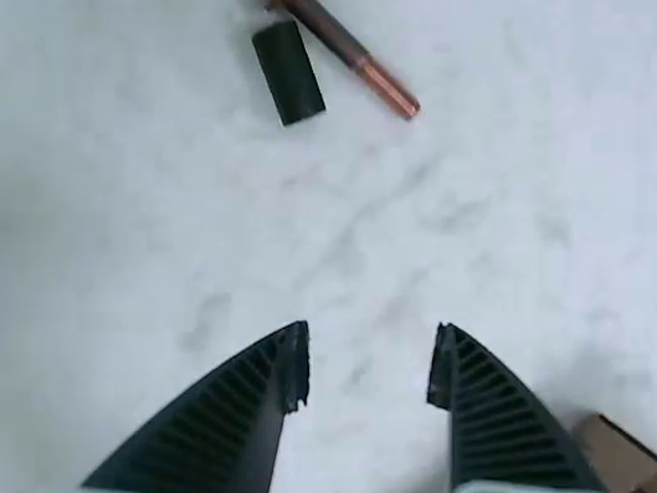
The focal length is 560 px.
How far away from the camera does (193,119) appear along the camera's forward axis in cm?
21.9

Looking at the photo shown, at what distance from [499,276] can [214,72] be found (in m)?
0.145

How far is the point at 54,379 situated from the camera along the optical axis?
0.745 ft

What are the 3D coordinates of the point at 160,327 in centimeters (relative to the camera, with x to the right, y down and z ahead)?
(-6.8, 3.3, 22.9)

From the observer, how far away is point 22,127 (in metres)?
0.214

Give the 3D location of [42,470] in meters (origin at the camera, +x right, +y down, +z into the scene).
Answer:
(-0.116, 0.091, 0.231)

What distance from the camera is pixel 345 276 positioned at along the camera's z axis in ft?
0.768

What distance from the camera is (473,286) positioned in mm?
241

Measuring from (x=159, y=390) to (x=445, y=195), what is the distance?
14.3 centimetres

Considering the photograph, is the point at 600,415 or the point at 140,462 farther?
the point at 600,415

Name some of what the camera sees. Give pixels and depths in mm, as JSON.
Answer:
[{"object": "bolt", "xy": [340, 39], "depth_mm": 211}]

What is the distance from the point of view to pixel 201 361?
23.3 centimetres

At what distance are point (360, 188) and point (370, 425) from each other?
0.104 metres

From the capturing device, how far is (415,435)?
24.7 centimetres

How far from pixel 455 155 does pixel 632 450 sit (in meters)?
0.140

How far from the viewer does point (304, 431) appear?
24.1 cm

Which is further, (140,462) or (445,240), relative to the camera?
(445,240)
